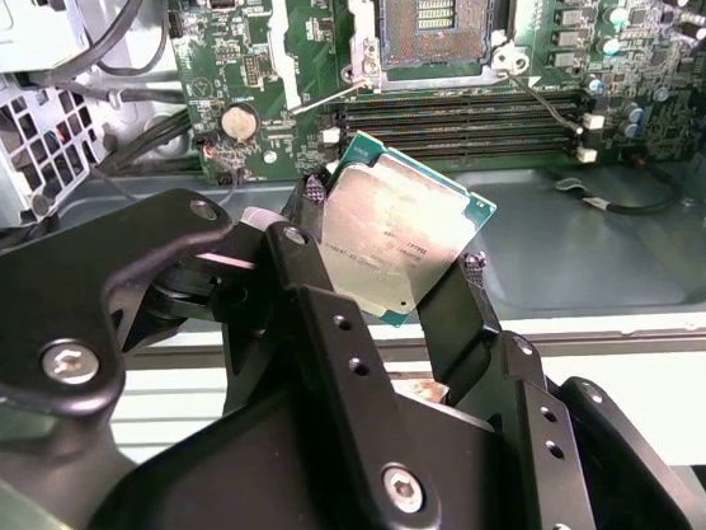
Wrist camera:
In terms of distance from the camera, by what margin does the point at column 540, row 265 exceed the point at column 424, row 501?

~177 mm

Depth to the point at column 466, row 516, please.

~72 mm

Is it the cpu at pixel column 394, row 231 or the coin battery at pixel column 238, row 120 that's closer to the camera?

the cpu

